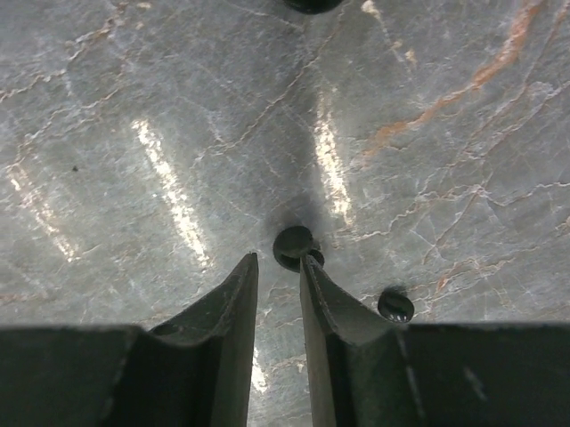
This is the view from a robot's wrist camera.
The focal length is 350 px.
[INFO] the point at (x=223, y=356)–the point at (x=495, y=95) distance (metres): 0.151
[INFO] the point at (x=480, y=242)–the point at (x=236, y=84) distance (metres): 0.141
[INFO] the point at (x=20, y=169)–the point at (x=492, y=236) distance (metres): 0.226
[INFO] the point at (x=20, y=169) z distance from camera (metres): 0.155
